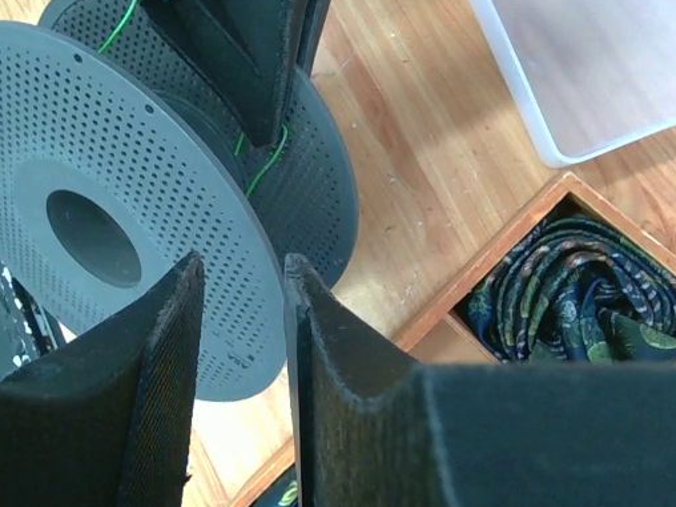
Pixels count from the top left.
Which horizontal direction does the black perforated plastic spool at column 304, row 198 take toward the perforated flange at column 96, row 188 in this image, right or left?
left

In the direction the gripper is pointing, would moving 200 millimeters take the fingertips beyond the black perforated plastic spool? True or false?
True

Does forward motion of 200 millimeters put the gripper's fingertips on the near side of the point level with the perforated flange? True or false?
False

